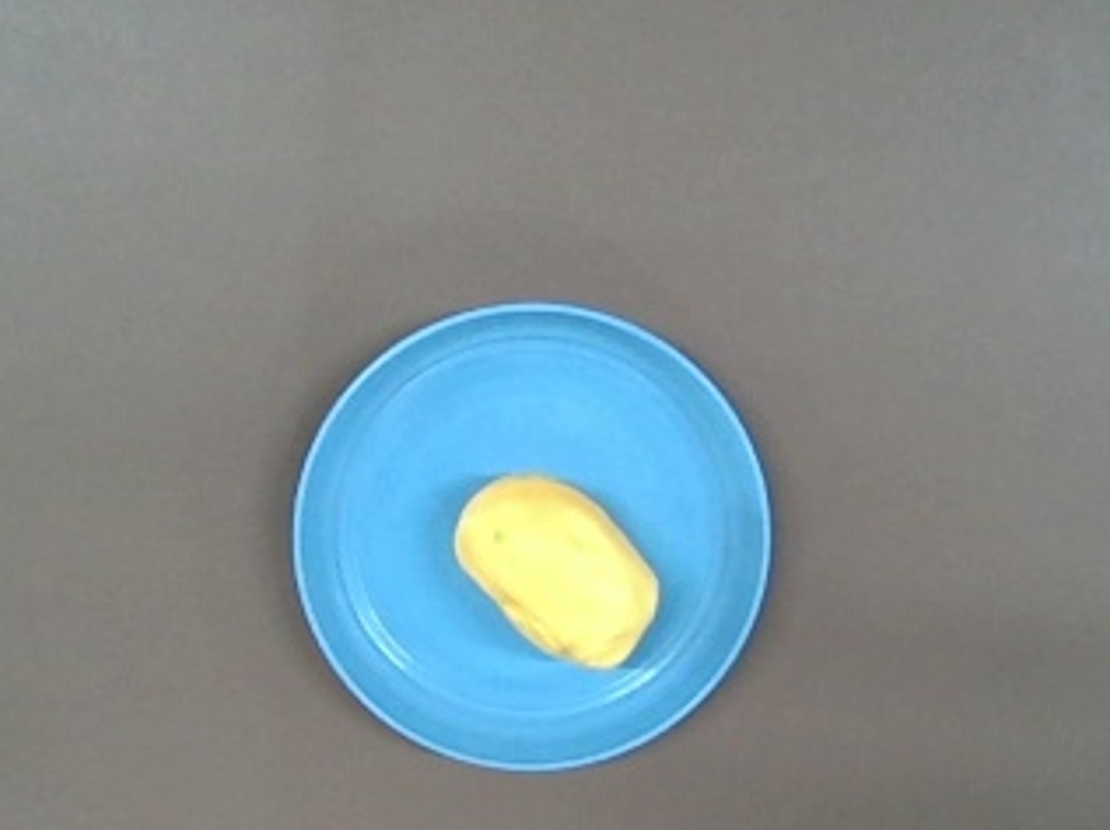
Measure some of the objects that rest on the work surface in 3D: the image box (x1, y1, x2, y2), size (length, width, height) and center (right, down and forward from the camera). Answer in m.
1. blue plate: [294, 301, 770, 770]; [0.193, 0.193, 0.019]; [-0.010, 0.054, 0.573] m

